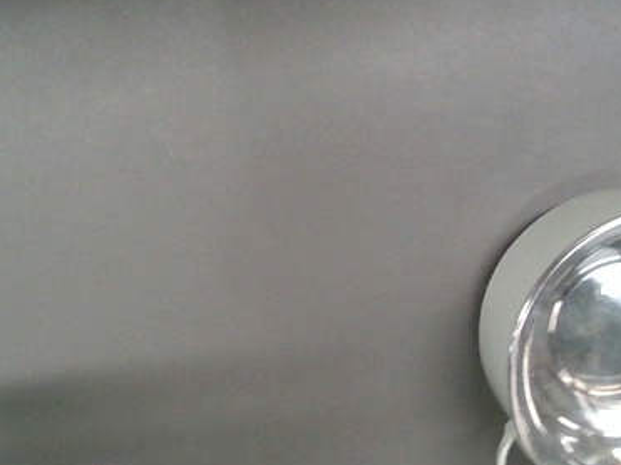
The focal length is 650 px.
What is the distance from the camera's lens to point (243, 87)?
0.579 meters

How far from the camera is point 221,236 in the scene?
1.963 ft

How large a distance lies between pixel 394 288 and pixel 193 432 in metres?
0.240

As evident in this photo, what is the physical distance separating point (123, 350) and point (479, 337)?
1.093 feet

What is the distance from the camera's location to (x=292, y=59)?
57.3 centimetres

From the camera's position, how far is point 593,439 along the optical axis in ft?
1.770

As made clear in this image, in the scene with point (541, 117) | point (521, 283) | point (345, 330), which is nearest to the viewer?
point (521, 283)

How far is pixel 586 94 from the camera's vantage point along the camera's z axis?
55.8 centimetres

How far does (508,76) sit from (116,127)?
349 mm

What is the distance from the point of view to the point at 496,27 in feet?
1.826

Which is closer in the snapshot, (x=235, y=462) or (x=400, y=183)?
(x=400, y=183)

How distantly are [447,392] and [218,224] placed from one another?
0.266m

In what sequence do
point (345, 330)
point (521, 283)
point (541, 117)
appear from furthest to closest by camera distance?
point (345, 330) > point (541, 117) > point (521, 283)

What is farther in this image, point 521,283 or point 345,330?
point 345,330

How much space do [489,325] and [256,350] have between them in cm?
21.6

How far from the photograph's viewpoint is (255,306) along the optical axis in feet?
1.984

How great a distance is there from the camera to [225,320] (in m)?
0.608

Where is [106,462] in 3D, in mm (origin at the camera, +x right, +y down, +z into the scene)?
(-200, 226, 636)

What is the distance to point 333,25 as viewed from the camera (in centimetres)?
56.7

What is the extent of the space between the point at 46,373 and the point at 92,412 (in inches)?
2.27

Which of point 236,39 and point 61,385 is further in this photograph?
point 61,385

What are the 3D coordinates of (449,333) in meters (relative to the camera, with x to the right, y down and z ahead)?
(0.130, 0.095, 0.595)

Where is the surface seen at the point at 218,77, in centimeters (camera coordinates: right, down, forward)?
(-8.0, -13.5, 58.0)
